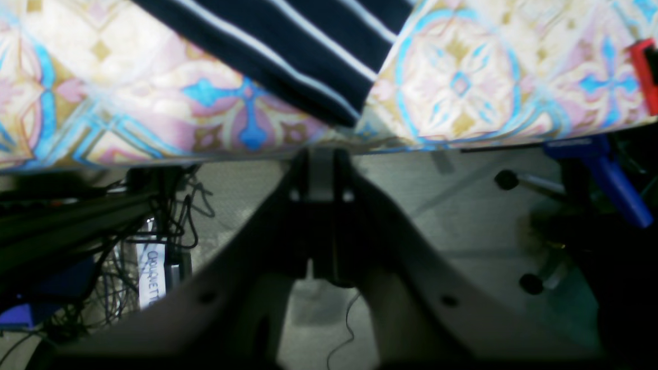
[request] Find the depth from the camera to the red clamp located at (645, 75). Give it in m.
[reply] Approx. 0.222 meters
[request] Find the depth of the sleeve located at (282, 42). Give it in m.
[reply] Approx. 0.153 meters
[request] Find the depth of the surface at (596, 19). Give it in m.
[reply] Approx. 0.210 meters
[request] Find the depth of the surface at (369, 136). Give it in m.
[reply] Approx. 0.169 meters
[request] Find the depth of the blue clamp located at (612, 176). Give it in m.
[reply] Approx. 0.280 meters
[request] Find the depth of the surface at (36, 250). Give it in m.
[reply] Approx. 0.290 meters
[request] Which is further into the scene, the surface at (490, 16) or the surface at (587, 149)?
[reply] The surface at (587, 149)
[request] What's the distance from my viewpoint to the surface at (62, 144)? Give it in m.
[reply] Approx. 0.131 meters
